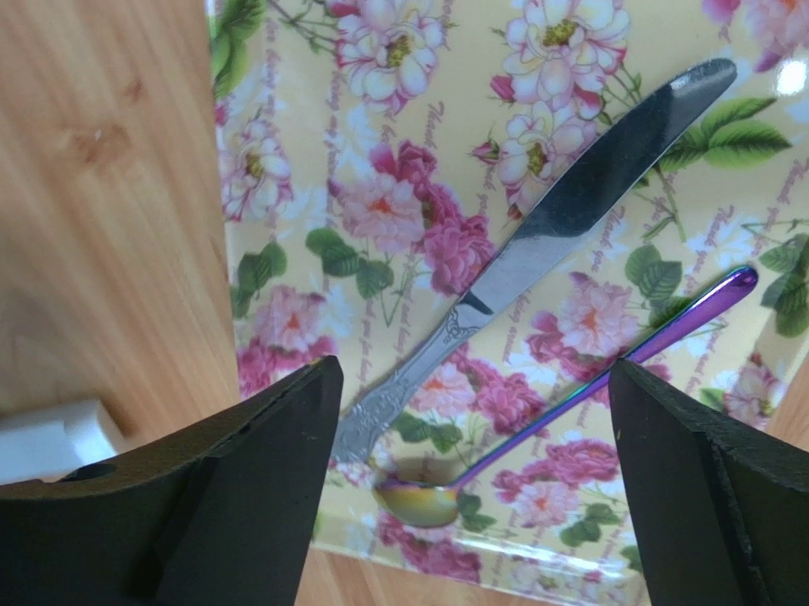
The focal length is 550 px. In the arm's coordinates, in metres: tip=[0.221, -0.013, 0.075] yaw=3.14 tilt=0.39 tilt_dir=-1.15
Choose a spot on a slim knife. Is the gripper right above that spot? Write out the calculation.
Slim knife: pixel (566, 221)
Spot straight below the gripper: (507, 273)
Gap right in the image ≈ 0.020 m
Gap up in the image ≈ 0.022 m
Image right, in the arm's axes = (cos(yaw), sin(yaw)) = (cos(3.14), sin(3.14)) = (-1.000, 0.002)
Image up, in the arm's axes = (-sin(yaw), cos(yaw)) = (-0.002, -1.000)
Move = gap right * image right + gap up * image up = 0.020 * (-1.000, 0.002) + 0.022 * (-0.002, -1.000) = (-0.020, -0.022) m
Target = tip + move = (0.221, -0.013) + (-0.020, -0.022) = (0.201, -0.035) m
Distance to move = sqrt((-0.020)^2 + (-0.022)^2) = 0.030 m
Lined up (within 0.02 m)? 0.030 >= 0.02, so no
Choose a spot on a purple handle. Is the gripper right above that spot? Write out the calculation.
Purple handle: pixel (649, 341)
Spot straight below the gripper: (507, 273)
Gap right in the image ≈ 0.055 m
Gap up in the image ≈ -0.024 m
Image right, in the arm's axes = (cos(yaw), sin(yaw)) = (cos(3.14), sin(3.14)) = (-1.000, 0.002)
Image up, in the arm's axes = (-sin(yaw), cos(yaw)) = (-0.002, -1.000)
Move = gap right * image right + gap up * image up = 0.055 * (-1.000, 0.002) + (-0.024) * (-0.002, -1.000) = (-0.055, 0.024) m
Target = tip + move = (0.221, -0.013) + (-0.055, 0.024) = (0.166, 0.011) m
Distance to move = sqrt((-0.055)^2 + 0.024^2) = 0.060 m
Lined up (within 0.02 m)? 0.060 >= 0.02, so no
